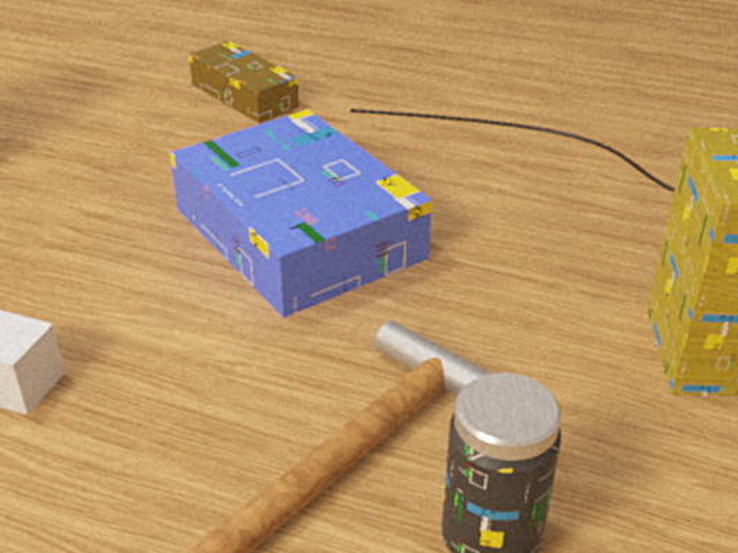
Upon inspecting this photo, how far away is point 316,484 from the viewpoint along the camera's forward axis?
2.083ft

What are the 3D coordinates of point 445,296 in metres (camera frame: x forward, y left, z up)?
(0.827, -0.064, -0.017)

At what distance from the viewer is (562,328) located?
2.602 feet

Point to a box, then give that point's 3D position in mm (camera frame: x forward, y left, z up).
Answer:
(731, 259), at (658, -239, 11)

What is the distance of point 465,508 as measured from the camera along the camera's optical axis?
0.573 metres

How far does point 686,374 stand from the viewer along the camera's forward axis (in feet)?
2.360

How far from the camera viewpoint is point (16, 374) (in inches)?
27.11

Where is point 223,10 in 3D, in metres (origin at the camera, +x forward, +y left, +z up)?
(1.323, 0.193, 0.352)

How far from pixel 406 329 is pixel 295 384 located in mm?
94

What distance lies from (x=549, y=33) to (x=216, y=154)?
21.83 inches

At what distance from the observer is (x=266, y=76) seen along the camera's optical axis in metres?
1.075

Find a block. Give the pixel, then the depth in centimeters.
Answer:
(11,362), 68.5 centimeters

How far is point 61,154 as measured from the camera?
1.017 m

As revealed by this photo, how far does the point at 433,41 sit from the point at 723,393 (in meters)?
0.662

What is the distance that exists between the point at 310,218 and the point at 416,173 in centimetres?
20.9

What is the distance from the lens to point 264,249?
2.580 feet
